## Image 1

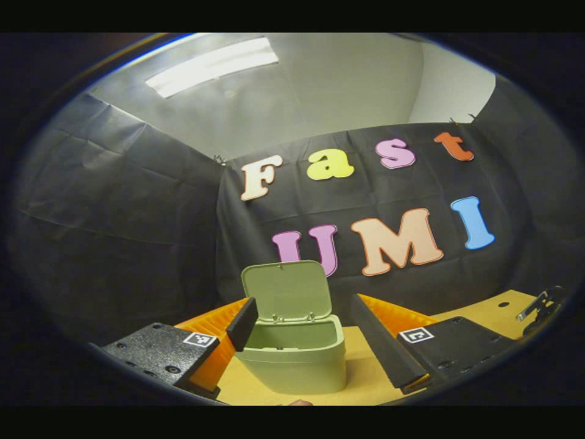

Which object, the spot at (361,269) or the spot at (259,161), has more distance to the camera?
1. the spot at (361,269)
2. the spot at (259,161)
2.
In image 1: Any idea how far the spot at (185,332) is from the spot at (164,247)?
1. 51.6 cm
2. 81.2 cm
2.
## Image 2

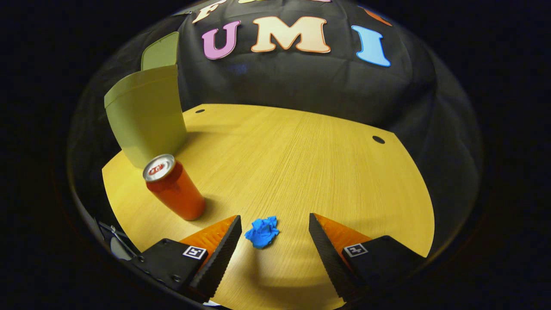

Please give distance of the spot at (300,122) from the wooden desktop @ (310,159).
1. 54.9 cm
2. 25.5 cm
2.
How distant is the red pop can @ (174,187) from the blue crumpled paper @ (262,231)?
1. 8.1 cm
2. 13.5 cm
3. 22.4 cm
2.
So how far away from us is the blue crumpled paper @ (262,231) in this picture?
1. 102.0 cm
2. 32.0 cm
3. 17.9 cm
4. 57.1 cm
3.
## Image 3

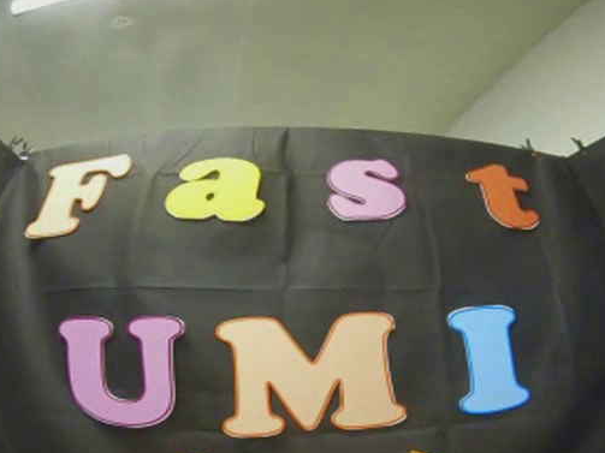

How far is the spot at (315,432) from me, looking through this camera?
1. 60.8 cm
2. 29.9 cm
1.
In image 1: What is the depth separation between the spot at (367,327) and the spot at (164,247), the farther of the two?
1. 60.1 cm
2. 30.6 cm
1.
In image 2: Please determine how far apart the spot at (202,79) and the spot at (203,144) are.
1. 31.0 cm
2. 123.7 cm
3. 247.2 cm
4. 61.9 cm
4.
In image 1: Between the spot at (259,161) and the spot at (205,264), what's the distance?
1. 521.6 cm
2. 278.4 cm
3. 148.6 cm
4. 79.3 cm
4.
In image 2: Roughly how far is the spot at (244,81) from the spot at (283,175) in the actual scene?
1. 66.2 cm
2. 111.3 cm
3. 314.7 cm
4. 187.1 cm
1.
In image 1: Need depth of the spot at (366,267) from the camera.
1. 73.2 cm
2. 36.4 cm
1.
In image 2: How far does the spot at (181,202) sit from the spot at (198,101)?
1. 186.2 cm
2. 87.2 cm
2.
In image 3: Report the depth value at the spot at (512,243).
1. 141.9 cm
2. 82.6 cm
2.
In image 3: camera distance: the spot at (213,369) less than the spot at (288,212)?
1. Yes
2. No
1.
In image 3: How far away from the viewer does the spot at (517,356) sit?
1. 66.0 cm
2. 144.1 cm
1.
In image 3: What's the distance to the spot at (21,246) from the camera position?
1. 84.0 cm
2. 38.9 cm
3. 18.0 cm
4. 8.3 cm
1.
